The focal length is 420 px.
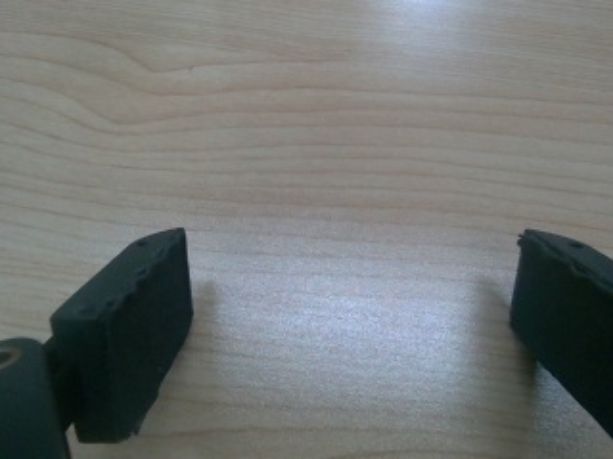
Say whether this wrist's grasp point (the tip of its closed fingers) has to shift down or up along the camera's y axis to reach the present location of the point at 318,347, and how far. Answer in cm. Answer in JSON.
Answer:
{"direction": "down", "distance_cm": 2.3}

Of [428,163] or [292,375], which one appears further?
[428,163]

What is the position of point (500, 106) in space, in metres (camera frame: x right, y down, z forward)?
(0.066, -0.042, 0.140)

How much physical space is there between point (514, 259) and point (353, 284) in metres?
0.046

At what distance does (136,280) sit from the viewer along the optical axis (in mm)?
70

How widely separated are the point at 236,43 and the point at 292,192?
70mm

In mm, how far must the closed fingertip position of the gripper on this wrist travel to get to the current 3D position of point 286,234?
18

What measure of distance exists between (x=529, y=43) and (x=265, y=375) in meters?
0.151

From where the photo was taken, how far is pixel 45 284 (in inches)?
4.38

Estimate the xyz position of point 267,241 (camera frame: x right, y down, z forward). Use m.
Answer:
(-0.011, 0.003, 0.117)

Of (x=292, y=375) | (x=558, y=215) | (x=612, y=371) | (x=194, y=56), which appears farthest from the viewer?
(x=194, y=56)

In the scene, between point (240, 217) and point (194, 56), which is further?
point (194, 56)

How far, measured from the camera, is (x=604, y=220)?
11.9cm

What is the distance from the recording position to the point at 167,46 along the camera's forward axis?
0.507 feet

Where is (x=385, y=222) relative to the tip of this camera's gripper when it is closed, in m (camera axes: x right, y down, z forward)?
(0.012, -0.008, 0.007)

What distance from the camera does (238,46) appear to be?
154 millimetres

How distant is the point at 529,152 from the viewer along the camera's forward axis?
0.429 ft

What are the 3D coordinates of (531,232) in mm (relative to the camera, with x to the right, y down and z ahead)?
(47, 1, 85)

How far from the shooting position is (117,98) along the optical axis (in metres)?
0.142

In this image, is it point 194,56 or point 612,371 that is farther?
point 194,56

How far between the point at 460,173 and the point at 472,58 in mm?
53

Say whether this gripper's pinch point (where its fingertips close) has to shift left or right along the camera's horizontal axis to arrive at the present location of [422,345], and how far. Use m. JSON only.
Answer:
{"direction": "right", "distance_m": 0.018}

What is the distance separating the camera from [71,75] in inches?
5.83

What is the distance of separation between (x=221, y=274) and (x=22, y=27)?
0.134 meters

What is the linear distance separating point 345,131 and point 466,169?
40 mm

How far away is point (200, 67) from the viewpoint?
0.149m

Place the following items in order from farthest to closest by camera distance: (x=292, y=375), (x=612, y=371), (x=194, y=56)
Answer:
(x=194, y=56)
(x=292, y=375)
(x=612, y=371)
